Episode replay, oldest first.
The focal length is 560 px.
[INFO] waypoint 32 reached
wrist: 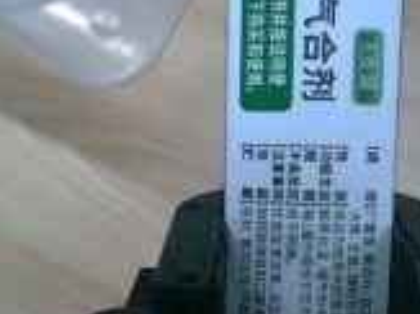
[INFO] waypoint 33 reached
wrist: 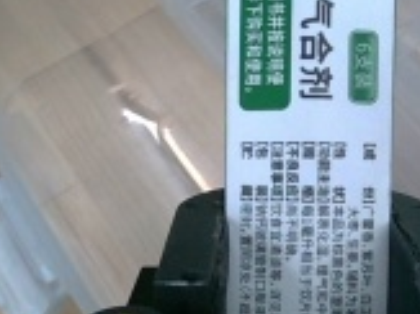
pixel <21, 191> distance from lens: 0.272 m
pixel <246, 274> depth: 0.093 m
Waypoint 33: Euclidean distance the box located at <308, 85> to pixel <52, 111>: 0.339 m
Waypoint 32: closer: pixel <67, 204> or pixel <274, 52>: pixel <274, 52>
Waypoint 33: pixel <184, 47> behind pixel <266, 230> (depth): 0.332 m
